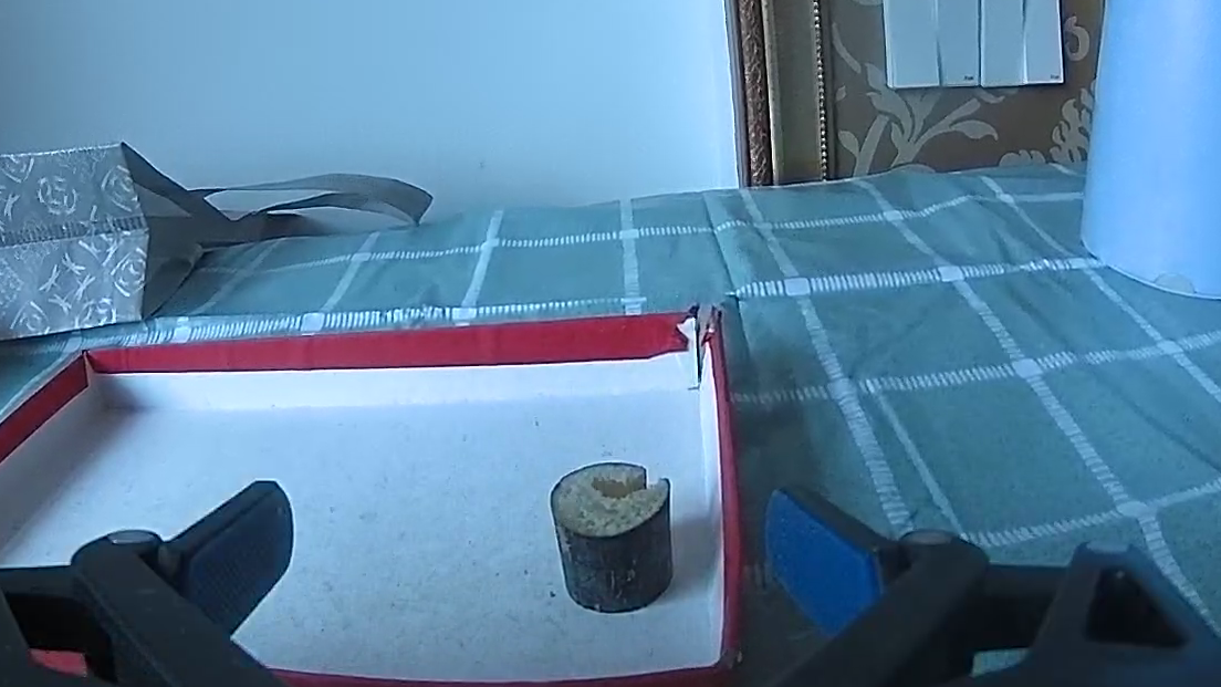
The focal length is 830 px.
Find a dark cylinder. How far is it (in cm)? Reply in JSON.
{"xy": [611, 518], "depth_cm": 22.6}
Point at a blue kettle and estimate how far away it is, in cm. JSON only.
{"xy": [1207, 164], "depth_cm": 32.5}
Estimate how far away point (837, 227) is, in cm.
50.0
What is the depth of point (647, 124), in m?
0.731
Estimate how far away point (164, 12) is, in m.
0.715
